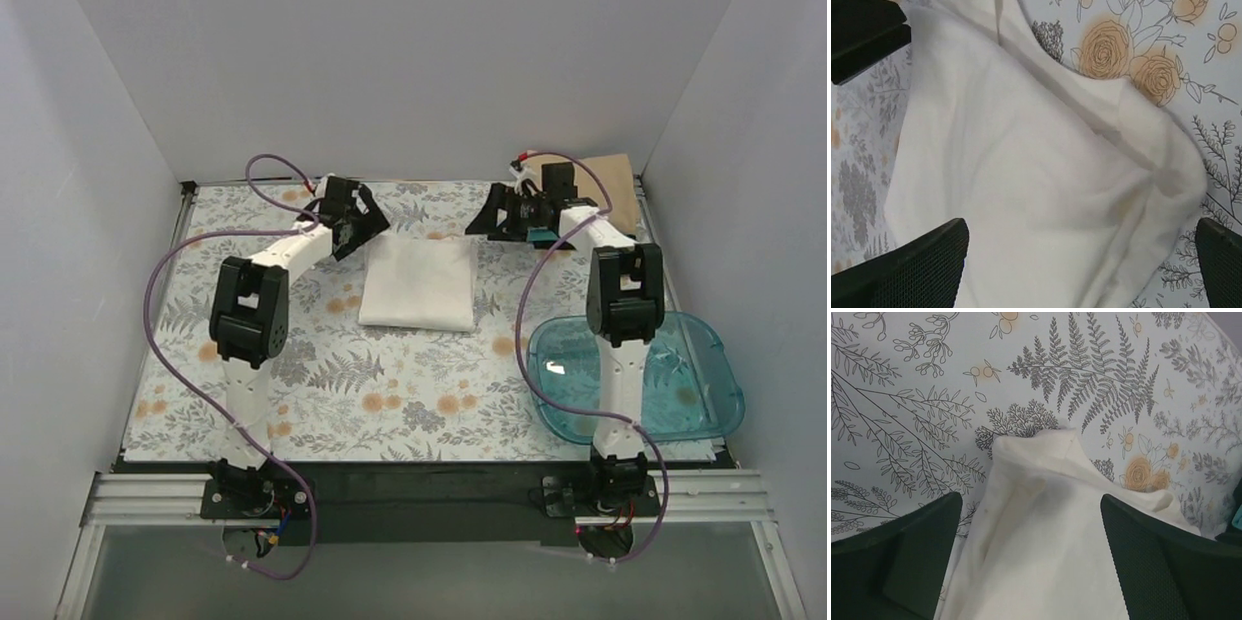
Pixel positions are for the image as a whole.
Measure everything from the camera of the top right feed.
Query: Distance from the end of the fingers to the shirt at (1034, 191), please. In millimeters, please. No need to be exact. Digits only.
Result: 82
